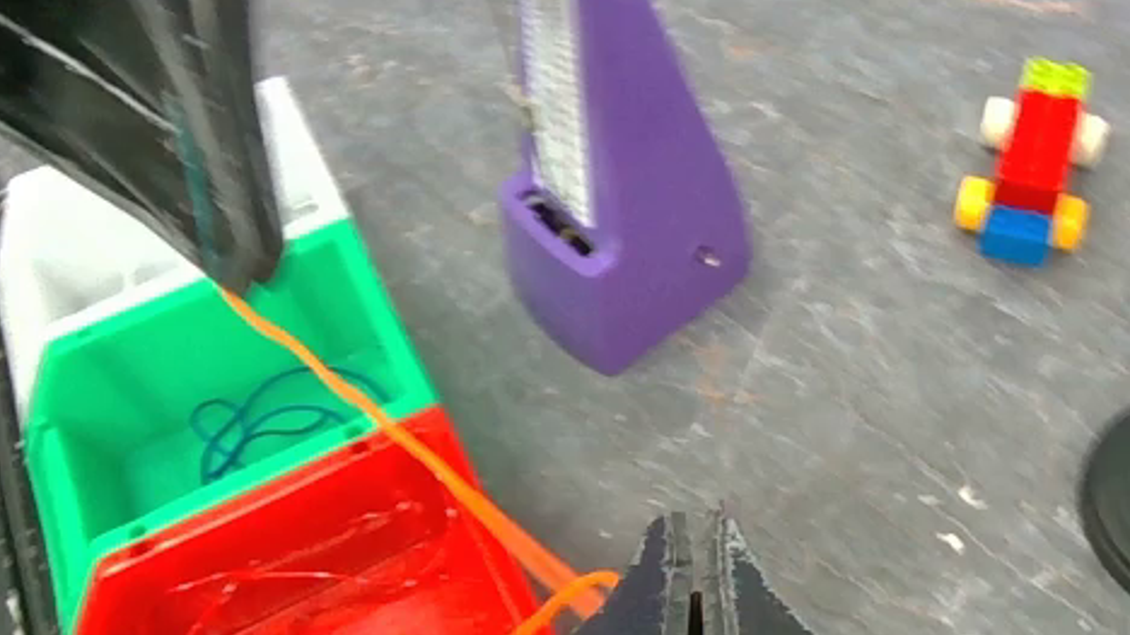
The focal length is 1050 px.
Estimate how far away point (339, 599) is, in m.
0.46
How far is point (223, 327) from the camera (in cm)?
48.4
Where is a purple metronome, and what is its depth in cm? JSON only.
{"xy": [626, 232], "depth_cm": 47.3}
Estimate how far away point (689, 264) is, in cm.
51.3
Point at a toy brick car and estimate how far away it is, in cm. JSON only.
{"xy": [1024, 218], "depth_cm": 49.7}
